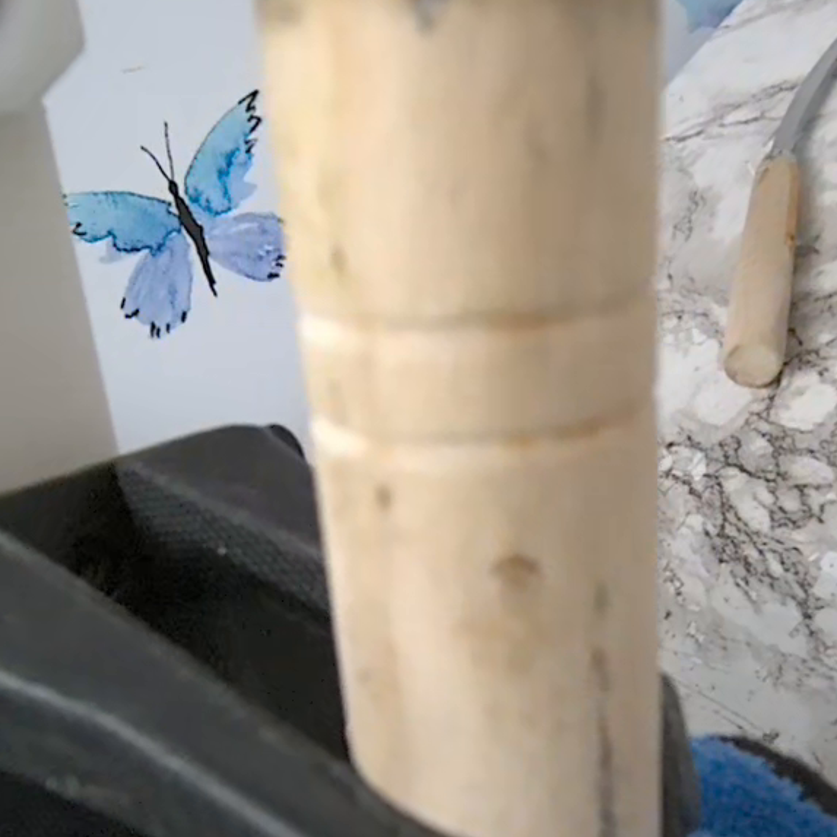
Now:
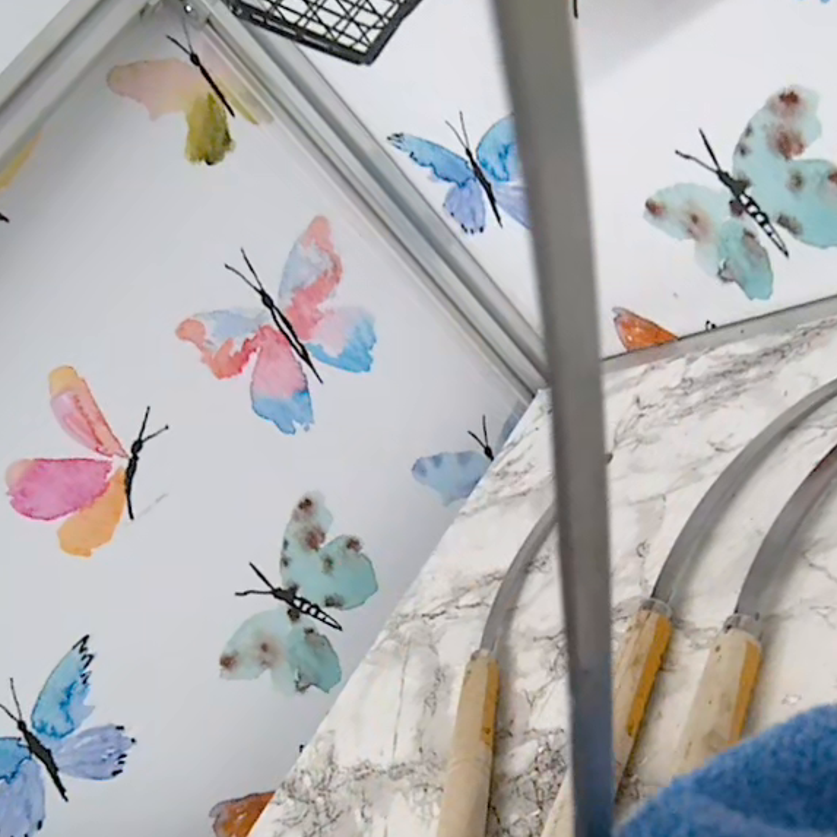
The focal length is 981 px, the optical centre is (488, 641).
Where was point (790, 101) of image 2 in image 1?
out of view
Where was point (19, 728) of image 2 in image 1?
[170, 190]
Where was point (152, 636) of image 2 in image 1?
hidden
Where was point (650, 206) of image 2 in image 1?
out of view
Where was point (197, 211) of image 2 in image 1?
out of view
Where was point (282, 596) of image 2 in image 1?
hidden
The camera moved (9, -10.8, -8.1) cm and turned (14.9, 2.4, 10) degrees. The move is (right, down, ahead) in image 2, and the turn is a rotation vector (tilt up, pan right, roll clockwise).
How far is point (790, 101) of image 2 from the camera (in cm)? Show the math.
Match in image 1: out of view, so can't triangulate
Depth by eye ≈ 50.9 cm
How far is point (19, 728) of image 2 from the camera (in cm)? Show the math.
Match in image 1: (170, 190)
Lens distortion: small, but non-square pixels can throw off triangulation
Depth by eye ≈ 67.1 cm
